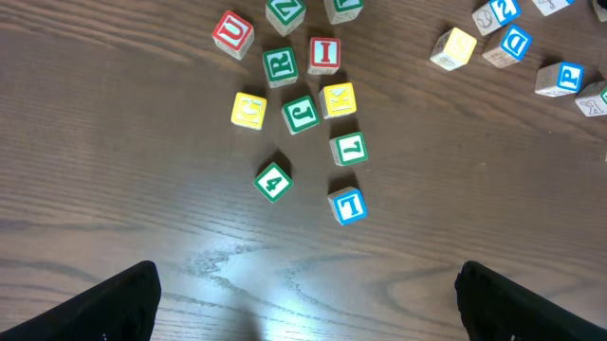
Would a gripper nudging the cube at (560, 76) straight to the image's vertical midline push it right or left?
left
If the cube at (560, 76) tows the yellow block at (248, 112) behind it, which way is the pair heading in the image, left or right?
right
